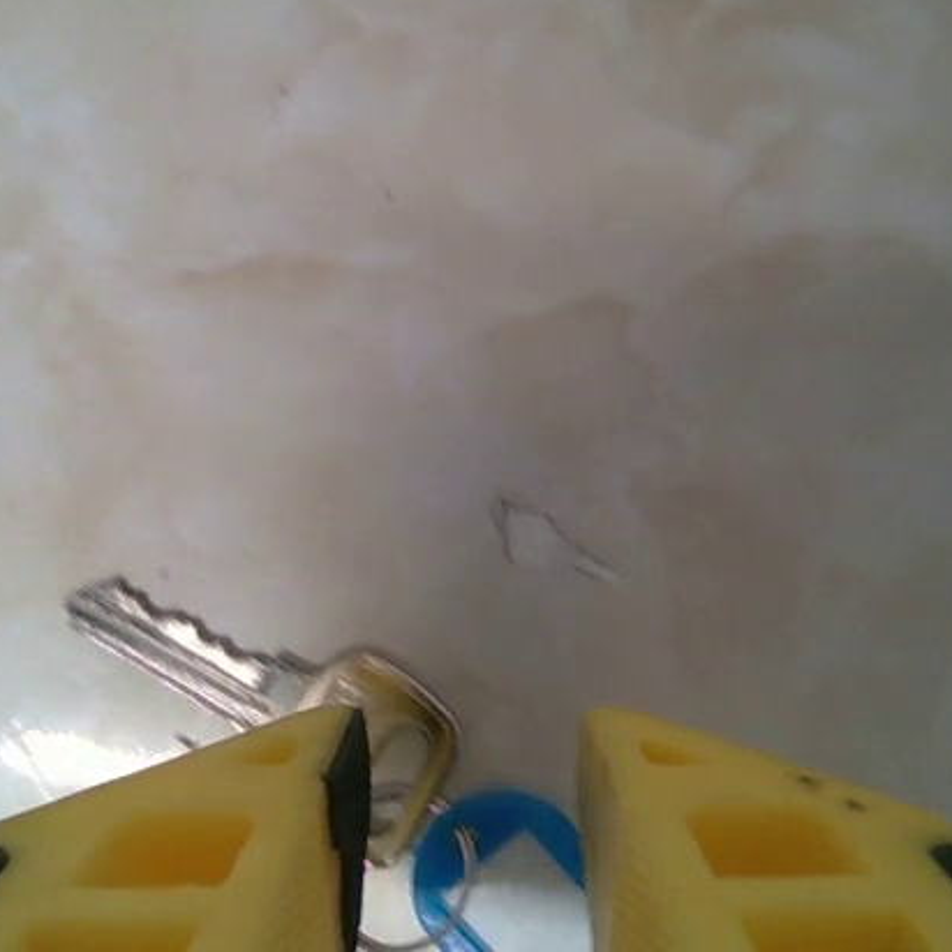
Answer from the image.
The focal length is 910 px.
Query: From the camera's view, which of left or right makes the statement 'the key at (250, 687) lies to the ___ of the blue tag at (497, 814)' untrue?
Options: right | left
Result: right
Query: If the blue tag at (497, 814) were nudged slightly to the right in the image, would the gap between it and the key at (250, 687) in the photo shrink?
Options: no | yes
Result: no
